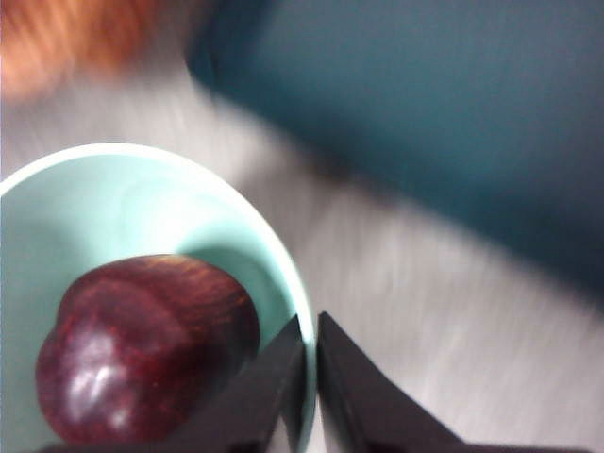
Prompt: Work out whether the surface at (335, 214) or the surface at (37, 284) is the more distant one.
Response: The surface at (335, 214) is farther.

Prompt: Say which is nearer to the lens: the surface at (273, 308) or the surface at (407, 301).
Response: Pretty sure it's the surface at (273, 308).

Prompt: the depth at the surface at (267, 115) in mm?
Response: 201 millimetres, roughly.

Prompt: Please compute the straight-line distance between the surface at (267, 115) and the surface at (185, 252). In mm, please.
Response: Best guess: 78 millimetres.

